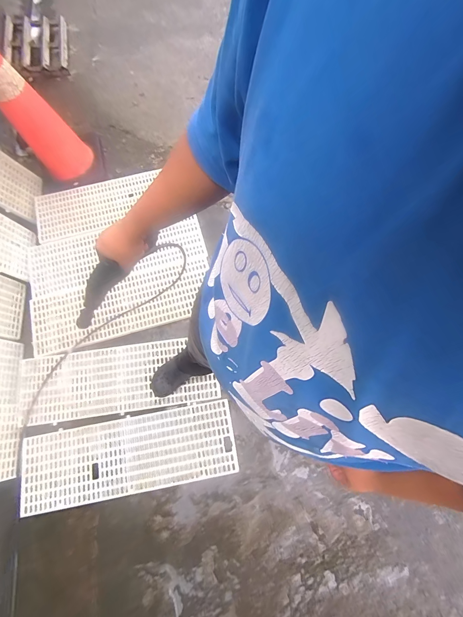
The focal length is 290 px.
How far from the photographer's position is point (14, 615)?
1163 mm

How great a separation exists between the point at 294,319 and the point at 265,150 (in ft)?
0.38

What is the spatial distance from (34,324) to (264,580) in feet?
5.07

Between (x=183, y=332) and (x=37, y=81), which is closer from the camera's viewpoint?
(x=183, y=332)

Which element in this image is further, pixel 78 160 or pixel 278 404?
pixel 78 160

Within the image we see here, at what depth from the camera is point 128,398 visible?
4.447 feet

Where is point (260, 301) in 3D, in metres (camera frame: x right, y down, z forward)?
(0.025, -0.005, 0.238)

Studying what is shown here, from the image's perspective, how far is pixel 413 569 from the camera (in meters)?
1.13

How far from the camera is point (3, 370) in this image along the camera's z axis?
54.45 inches

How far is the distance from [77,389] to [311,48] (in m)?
1.53

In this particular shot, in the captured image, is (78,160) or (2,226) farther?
(78,160)

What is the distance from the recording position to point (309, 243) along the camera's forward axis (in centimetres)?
17.3

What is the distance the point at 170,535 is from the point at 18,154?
237.7 cm

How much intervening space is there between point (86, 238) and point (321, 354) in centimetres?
175.8

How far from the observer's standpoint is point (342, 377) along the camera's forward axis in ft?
0.72

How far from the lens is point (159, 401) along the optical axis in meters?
1.36

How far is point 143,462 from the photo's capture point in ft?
4.12

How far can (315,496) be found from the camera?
1.23 metres

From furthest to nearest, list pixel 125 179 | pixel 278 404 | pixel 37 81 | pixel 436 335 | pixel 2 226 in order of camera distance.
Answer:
pixel 37 81 → pixel 125 179 → pixel 2 226 → pixel 278 404 → pixel 436 335

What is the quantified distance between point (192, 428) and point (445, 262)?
4.328 feet

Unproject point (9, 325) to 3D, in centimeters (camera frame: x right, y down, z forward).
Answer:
(-108.5, 8.8, 148.3)

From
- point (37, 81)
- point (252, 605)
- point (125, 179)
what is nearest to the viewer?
point (252, 605)

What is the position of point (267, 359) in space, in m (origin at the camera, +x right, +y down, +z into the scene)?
(0.035, 0.049, 0.273)
